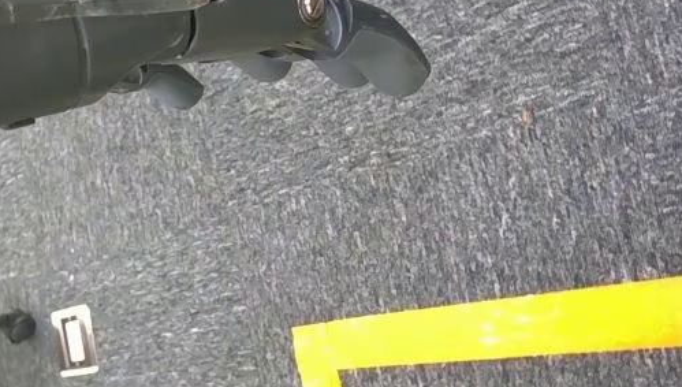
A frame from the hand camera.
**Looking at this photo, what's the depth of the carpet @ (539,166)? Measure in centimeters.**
~57.9 centimeters

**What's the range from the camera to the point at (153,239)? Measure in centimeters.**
~84.5 centimeters

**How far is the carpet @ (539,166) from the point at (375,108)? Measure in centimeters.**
~18.4 centimeters

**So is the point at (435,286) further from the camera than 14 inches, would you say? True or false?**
true

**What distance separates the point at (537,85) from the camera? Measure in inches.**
~23.0 inches

